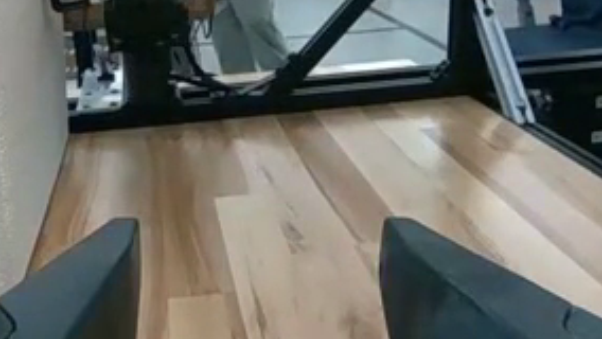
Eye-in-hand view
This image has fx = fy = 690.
[request] Please report the distance between the lens and the spot at x=600, y=246. Give it in m. Tell me briefly.
[reply] In this image, the depth of the spot at x=600, y=246 is roughly 0.499 meters.
[request] Please report the distance between the lens and the spot at x=134, y=77. Give it in m. Tell me briefly.
[reply] In this image, the depth of the spot at x=134, y=77 is roughly 0.736 meters.
[request] Please report the distance between the lens and the spot at x=147, y=263. Give it in m. Tell me briefly.
[reply] In this image, the depth of the spot at x=147, y=263 is roughly 0.478 meters.
[request] Please report the distance between the lens and the spot at x=321, y=337. Give it in m. Tell me briefly.
[reply] In this image, the depth of the spot at x=321, y=337 is roughly 0.402 meters.
[request] Please report the distance between the lens and the spot at x=514, y=100. Give it in m. Tell me briefly.
[reply] In this image, the depth of the spot at x=514, y=100 is roughly 0.743 meters.
[request] Please report the distance between the lens and the spot at x=202, y=98. Give it in m. Tell me briefly.
[reply] In this image, the depth of the spot at x=202, y=98 is roughly 0.772 meters.
